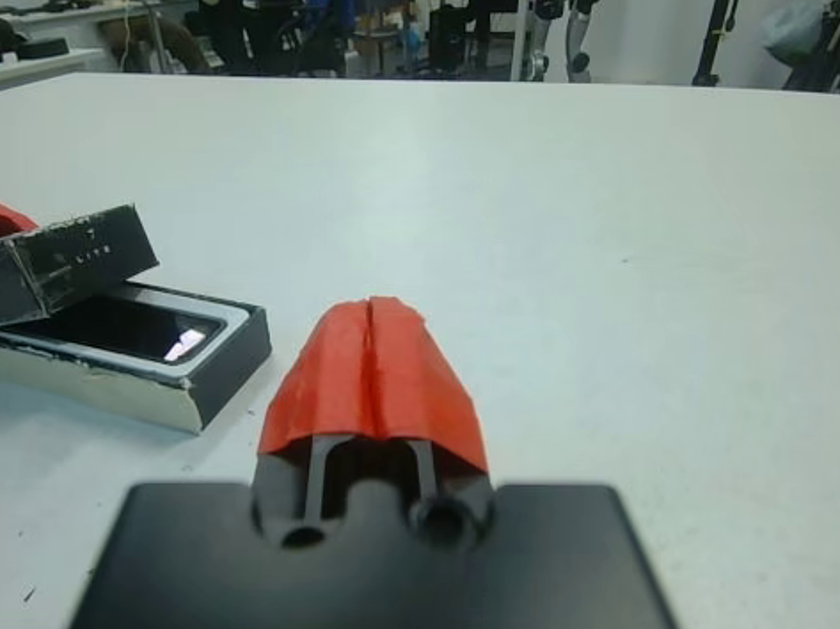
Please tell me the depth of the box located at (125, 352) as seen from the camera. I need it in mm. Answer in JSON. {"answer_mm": 178}
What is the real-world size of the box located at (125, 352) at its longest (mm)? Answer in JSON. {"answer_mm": 90}
